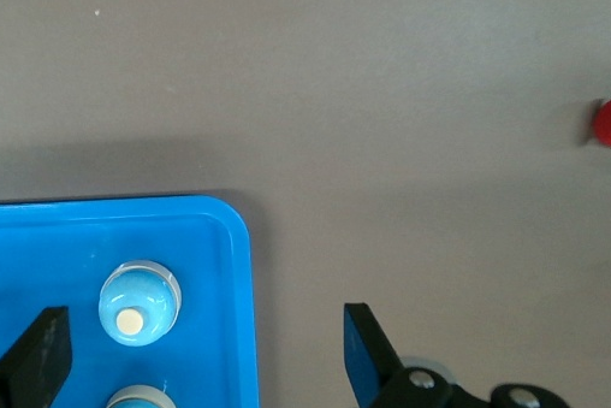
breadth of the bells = 0.062 m.
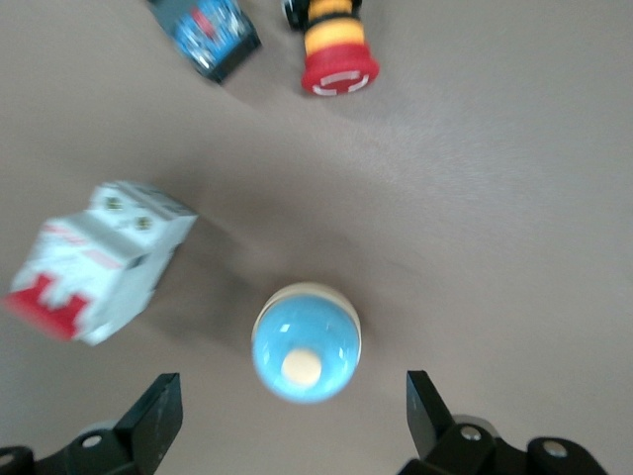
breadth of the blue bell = 0.059 m.
